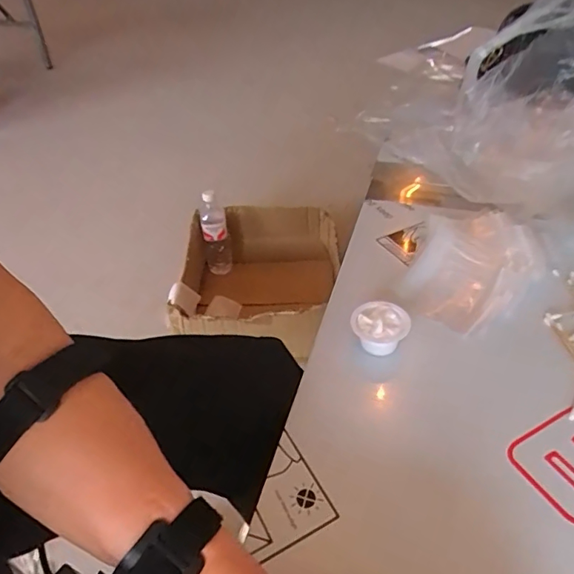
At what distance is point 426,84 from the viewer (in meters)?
1.007

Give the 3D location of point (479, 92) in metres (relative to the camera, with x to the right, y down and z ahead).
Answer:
(0.276, -0.279, 0.681)

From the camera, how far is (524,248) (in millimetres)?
525

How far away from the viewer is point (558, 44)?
2.095ft

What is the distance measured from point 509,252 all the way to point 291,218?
0.751 meters

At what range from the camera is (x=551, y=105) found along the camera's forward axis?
71.4 cm

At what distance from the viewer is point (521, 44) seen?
67.9 centimetres

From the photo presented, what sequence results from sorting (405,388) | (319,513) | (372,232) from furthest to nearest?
(372,232) > (405,388) > (319,513)

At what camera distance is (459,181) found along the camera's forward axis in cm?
67.4

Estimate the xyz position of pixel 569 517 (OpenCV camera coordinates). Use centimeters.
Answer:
(19.9, 16.2, 34.0)

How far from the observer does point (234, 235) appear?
4.181ft

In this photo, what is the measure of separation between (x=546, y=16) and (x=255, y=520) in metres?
0.727

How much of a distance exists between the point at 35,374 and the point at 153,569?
11.8 cm

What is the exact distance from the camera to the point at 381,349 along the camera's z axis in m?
0.442

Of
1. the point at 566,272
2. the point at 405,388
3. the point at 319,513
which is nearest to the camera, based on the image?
the point at 319,513

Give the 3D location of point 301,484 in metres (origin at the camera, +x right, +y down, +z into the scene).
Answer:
(0.011, 0.148, 0.368)

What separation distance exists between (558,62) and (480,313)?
43.3 cm

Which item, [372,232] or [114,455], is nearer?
[114,455]

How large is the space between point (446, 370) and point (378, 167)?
0.413m

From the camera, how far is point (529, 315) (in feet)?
1.588

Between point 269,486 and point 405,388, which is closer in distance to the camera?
point 269,486

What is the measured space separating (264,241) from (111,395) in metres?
0.993

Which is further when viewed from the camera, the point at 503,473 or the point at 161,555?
the point at 503,473
